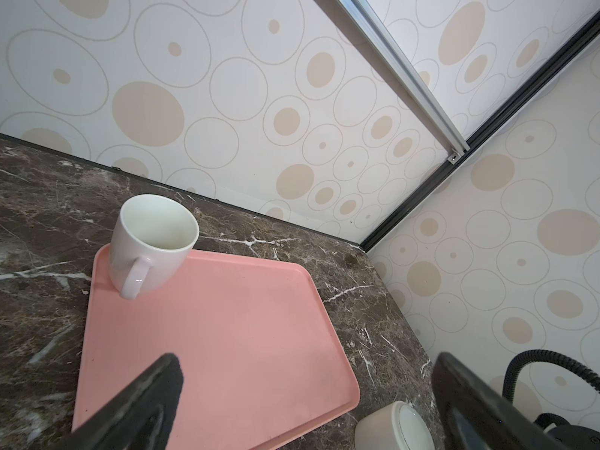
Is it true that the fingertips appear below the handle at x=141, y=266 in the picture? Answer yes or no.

Yes.

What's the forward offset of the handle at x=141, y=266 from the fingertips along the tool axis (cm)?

Approx. 14.6 centimetres.

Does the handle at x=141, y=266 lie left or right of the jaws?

Looks like left.

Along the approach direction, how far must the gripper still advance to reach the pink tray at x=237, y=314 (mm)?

Something like 228 millimetres.

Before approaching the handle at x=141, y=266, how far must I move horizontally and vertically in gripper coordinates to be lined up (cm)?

Aligning the claw with the handle at x=141, y=266 in gripper coordinates takes 15.9 centimetres left and 5.7 centimetres down.

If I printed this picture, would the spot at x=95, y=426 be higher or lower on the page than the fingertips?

The spot at x=95, y=426 is lower in the picture.

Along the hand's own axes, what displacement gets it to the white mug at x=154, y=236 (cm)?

Move 19.3 centimetres left, 7.2 centimetres down and 22.9 centimetres forward.

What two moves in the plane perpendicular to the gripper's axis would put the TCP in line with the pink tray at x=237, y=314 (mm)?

Shift 101 millimetres left and 201 millimetres down.

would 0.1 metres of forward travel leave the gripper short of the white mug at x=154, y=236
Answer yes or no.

Yes

